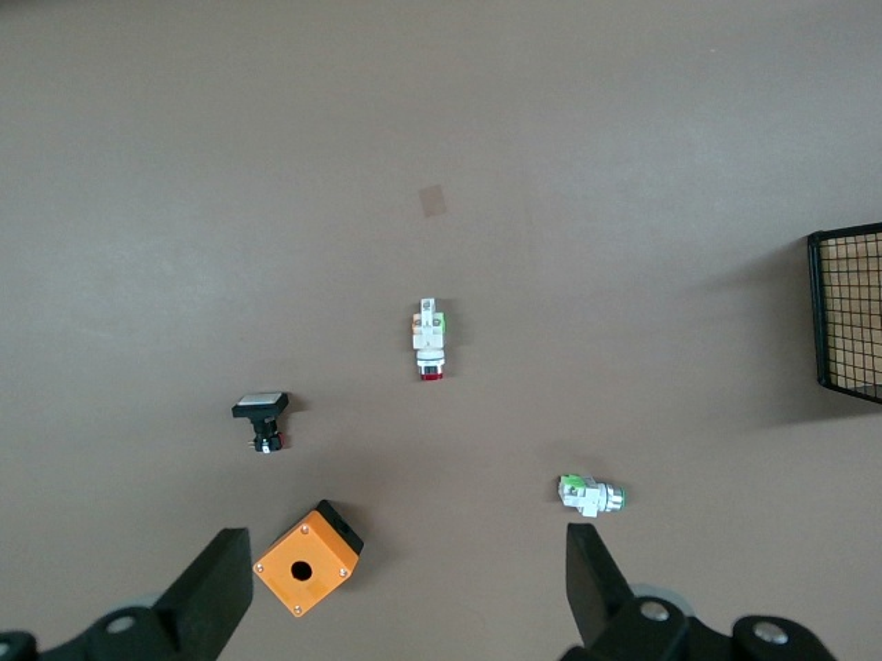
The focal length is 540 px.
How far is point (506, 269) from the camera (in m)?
0.550
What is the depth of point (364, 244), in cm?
55.7
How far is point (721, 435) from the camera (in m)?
0.552
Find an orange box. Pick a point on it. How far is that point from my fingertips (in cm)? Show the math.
Where the fingertips would meet: pixel (411, 538), depth ≈ 16.4 cm
Orange box: pixel (310, 561), depth ≈ 52.8 cm
Ahead = object depth − fingertip depth = 52.8 − 16.4 = 36.4 cm
Right of the fingertips ≈ -12.3 cm
Down from the fingertips ≈ 16.1 cm
Total distance = √(ahead² + right² + down²) = √(36.4² + (-12.3)² + 16.1²) = 41.7 cm
